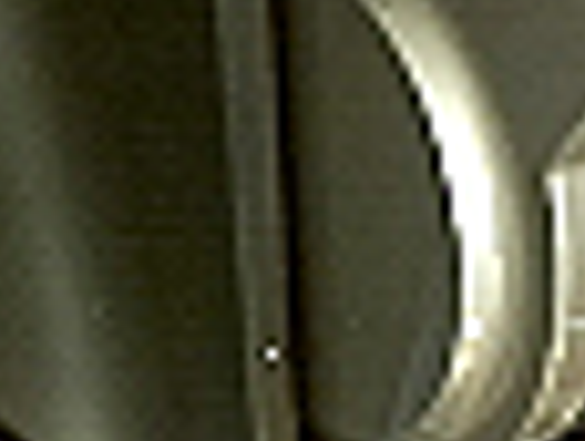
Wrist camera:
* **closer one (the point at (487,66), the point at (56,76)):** The point at (487,66)
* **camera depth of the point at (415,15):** 15 cm
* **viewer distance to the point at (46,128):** 18 cm
